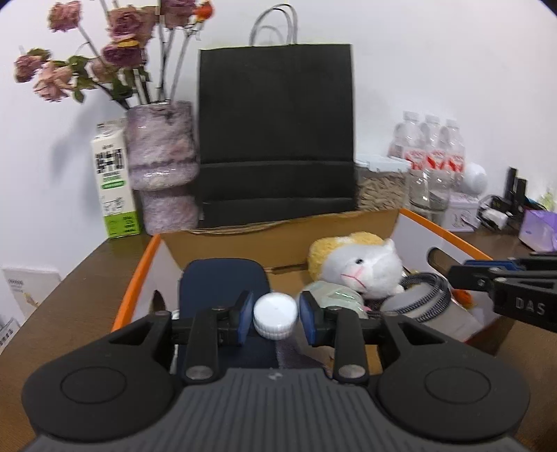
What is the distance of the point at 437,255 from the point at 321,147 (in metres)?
0.239

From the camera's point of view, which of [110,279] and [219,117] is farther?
[219,117]

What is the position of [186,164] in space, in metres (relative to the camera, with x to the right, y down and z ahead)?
(-0.152, -0.115, 0.411)

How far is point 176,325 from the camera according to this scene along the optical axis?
0.310 feet

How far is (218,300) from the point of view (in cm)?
17.9

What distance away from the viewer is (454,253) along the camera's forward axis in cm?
24.2

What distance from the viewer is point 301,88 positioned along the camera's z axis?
1.185 ft

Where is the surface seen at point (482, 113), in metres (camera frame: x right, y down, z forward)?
(0.532, -0.308, 0.459)

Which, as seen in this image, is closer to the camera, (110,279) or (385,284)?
(385,284)

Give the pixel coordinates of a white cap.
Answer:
[276,315]

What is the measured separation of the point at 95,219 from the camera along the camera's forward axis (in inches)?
21.43

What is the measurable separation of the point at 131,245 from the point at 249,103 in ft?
1.051

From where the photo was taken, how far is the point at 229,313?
4.21 inches

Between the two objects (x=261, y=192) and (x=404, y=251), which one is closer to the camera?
(x=404, y=251)

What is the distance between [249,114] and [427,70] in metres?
0.427

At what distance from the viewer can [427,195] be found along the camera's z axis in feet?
1.404

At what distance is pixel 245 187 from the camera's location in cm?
41.7

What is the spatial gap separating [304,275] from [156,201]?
286 millimetres
